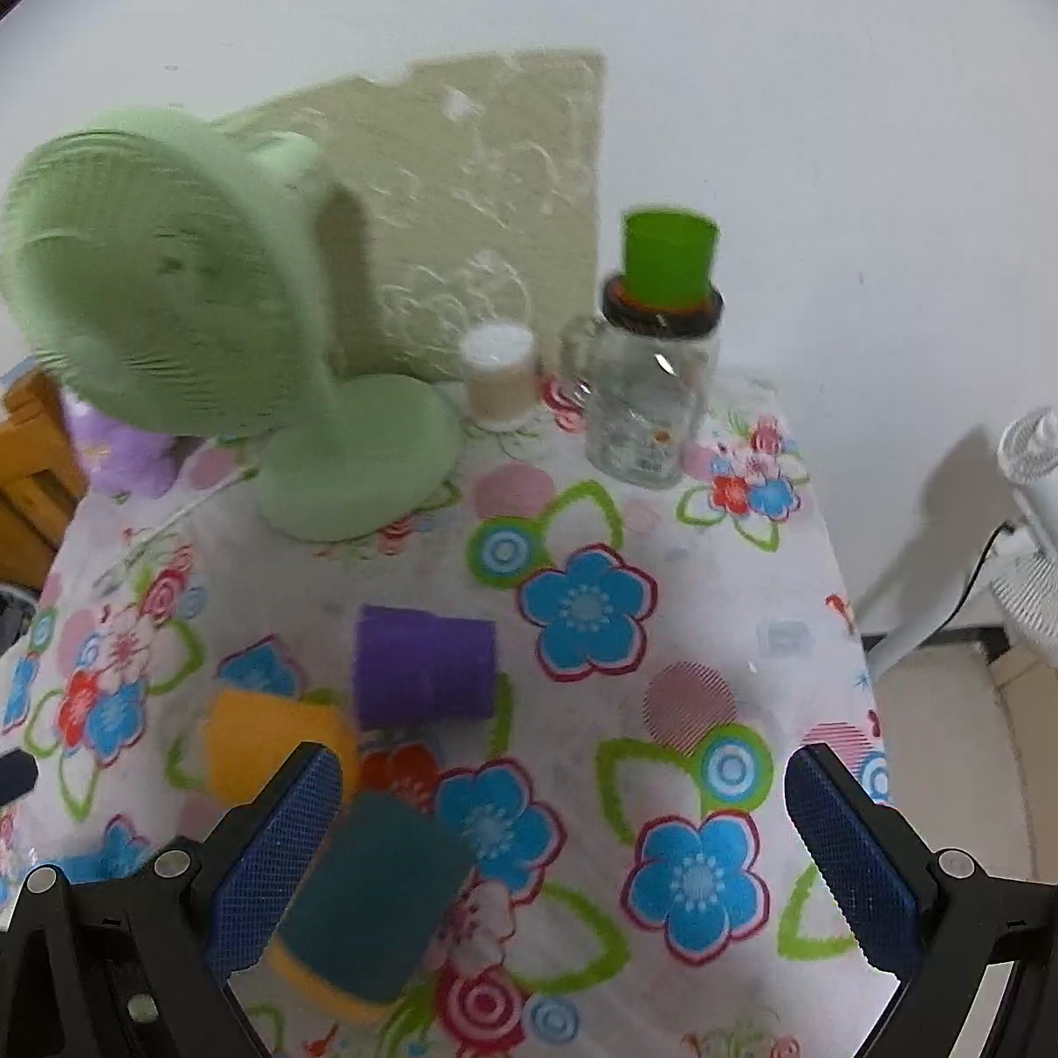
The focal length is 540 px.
Operator: If the camera swivels sideways, in which direction, right or left, is the green fan lost before it is ever centred?
Robot: Right.
Operator: To move the green fan toward the frame edge it is already nearest, should the wrist yaw right or left?
Robot: Right.
Operator: If the purple cup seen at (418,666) were knocked directly away from the green cap seen at (670,244), would it slide toward the left or right edge of the picture?
Robot: Left.
Operator: Does the purple cup miss out on being the less distant of it and the green fan from the lens?
Robot: Yes.
Operator: For a person facing the camera, which one is on their right, the green cap seen at (670,244) or the purple cup?
Robot: The purple cup.
Operator: A helper must lay a rope straight from the camera to one object. Which requires the shortest rope, the green fan or the purple cup?
Robot: The green fan.
